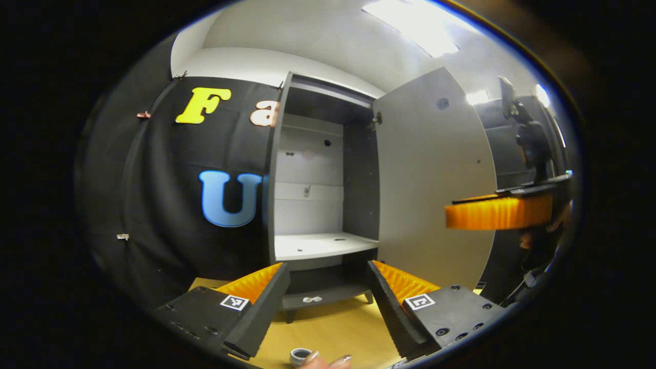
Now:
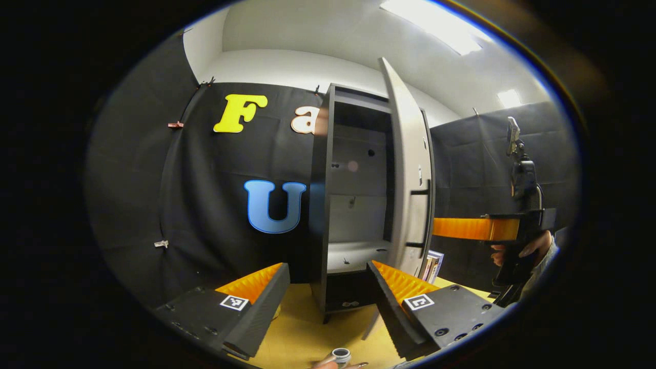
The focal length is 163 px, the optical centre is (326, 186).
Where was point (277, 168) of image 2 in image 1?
[233, 159]
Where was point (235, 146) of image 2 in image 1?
[194, 136]
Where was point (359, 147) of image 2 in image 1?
[316, 138]
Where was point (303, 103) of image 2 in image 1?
[265, 98]
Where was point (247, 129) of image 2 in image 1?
[207, 120]
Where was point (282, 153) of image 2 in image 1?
[239, 144]
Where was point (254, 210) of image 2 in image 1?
[209, 202]
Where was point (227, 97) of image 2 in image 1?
[194, 90]
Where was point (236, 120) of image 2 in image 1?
[198, 112]
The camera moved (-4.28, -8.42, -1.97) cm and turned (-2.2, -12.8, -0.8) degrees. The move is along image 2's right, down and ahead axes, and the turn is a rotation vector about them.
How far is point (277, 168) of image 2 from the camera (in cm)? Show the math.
In image 1: (233, 159)
Lens distortion: too large to triangulate
Estimated depth ≈ 82.6 cm
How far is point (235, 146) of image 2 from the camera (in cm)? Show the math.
In image 1: (194, 136)
Lens distortion: too large to triangulate
Estimated depth ≈ 75.9 cm
